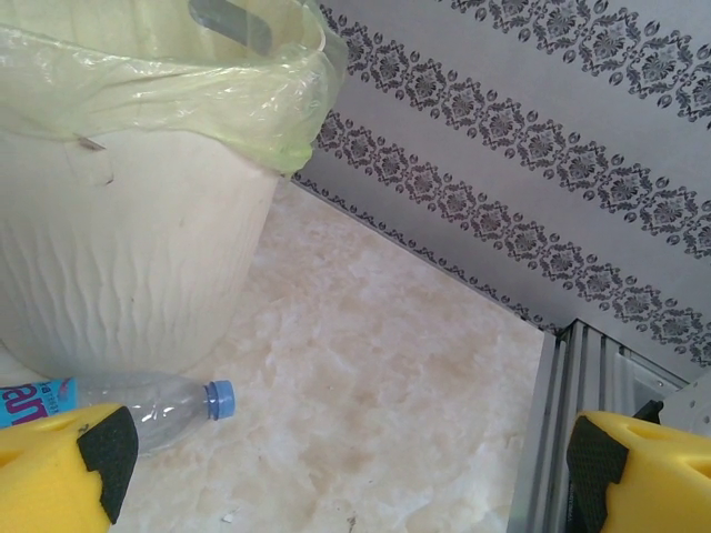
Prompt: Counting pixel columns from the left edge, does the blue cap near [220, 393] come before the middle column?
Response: yes

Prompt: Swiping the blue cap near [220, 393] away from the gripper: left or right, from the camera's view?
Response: left

